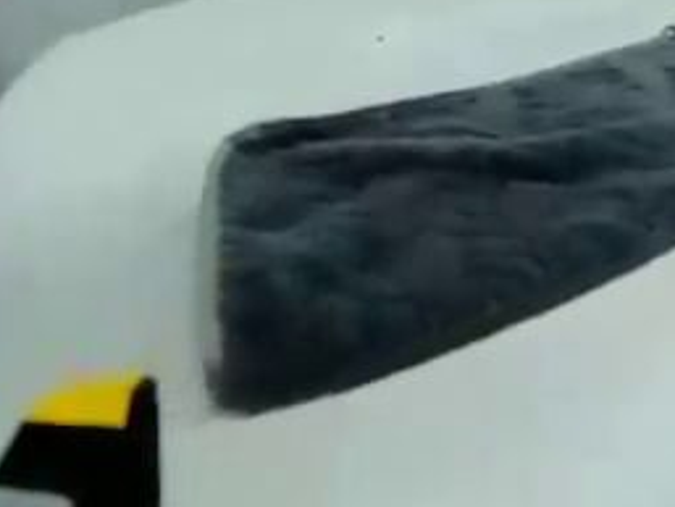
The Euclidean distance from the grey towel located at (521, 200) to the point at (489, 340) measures 67 mm.
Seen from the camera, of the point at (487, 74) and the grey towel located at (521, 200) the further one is the point at (487, 74).
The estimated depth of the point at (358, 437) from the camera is 172 mm.
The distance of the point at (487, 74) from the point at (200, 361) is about 279 mm.
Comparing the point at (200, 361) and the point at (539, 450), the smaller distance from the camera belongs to the point at (539, 450).
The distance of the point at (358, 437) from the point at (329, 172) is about 140 mm.
